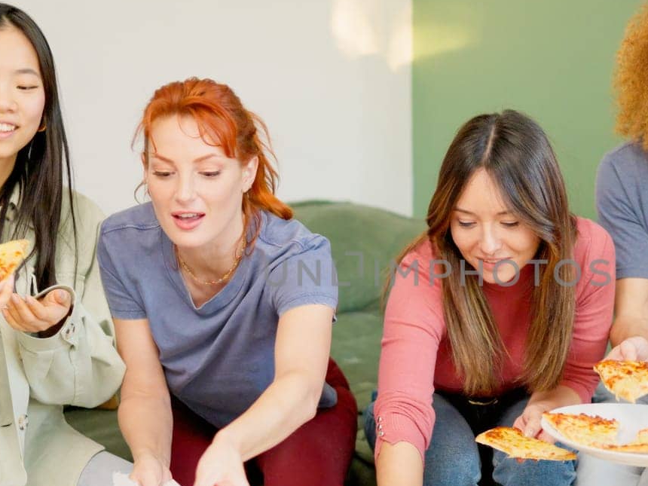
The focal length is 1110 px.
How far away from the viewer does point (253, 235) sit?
7.14 ft

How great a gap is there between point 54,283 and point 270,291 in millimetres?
400

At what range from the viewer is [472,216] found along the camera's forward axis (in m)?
2.01

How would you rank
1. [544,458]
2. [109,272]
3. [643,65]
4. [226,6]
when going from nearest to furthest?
1. [544,458]
2. [109,272]
3. [643,65]
4. [226,6]

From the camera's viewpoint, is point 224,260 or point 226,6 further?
point 226,6

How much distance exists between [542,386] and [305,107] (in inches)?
77.0

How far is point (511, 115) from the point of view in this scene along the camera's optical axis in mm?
2079

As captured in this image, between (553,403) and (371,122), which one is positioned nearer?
(553,403)

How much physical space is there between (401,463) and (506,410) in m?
0.49

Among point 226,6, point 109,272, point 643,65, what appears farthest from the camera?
point 226,6

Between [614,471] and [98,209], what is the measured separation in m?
1.16

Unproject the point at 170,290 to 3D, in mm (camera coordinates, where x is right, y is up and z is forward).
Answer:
(-294, -92, 2173)

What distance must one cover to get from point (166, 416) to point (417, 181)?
2257 millimetres

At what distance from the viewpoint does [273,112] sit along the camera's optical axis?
3746 millimetres

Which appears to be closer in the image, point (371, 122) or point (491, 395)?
point (491, 395)

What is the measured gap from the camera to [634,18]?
2708 millimetres

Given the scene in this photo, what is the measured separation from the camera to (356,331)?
3.24 metres

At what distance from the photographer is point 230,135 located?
2.05 metres

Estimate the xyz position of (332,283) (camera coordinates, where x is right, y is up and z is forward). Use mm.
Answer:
(17, -78, 2113)

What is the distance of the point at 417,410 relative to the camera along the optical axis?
1.90 meters

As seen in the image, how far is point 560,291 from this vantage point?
2.08 metres

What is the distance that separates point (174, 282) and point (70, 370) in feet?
0.88

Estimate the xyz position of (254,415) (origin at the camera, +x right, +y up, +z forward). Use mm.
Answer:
(-116, -288, 1860)
